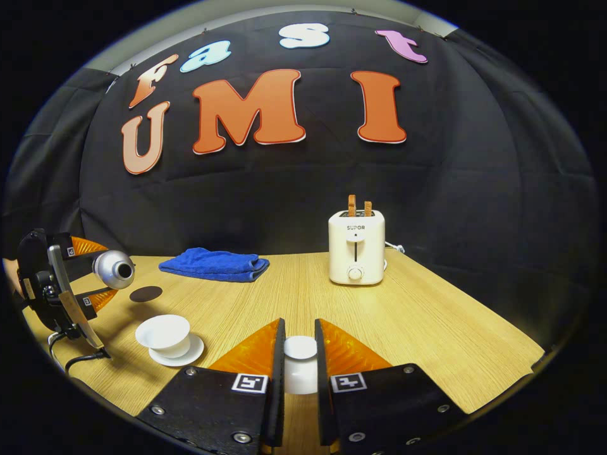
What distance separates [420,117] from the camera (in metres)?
0.456

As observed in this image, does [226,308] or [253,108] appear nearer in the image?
[226,308]

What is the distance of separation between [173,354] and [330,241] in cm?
36.6

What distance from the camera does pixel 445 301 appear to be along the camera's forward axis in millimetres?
279

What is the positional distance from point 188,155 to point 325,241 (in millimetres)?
566

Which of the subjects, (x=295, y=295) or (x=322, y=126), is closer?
(x=295, y=295)

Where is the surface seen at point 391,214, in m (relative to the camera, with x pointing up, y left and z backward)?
(0.047, -0.278, -0.591)

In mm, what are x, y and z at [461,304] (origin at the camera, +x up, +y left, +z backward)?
(-153, -284, -251)

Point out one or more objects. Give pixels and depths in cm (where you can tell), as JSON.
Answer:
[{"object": "white lid", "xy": [300, 360], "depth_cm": 9.7}, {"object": "cream toaster", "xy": [356, 248], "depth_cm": 38.5}, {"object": "dark round coaster", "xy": [146, 294], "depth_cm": 36.8}, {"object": "wooden table", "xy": [428, 322], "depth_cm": 23.5}, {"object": "teacup", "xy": [164, 332], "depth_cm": 17.4}, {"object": "black cable", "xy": [96, 356]}]

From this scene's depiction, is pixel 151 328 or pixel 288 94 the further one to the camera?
pixel 288 94

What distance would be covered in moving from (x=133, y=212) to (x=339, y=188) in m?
0.811

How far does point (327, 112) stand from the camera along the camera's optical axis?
49.5 cm

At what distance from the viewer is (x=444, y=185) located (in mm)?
518

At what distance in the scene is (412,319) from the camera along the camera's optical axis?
0.833 ft

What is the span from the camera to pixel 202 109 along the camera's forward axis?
0.494 metres

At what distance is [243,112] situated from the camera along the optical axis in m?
0.502

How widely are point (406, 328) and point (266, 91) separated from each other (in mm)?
731

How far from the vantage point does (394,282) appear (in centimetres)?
39.5
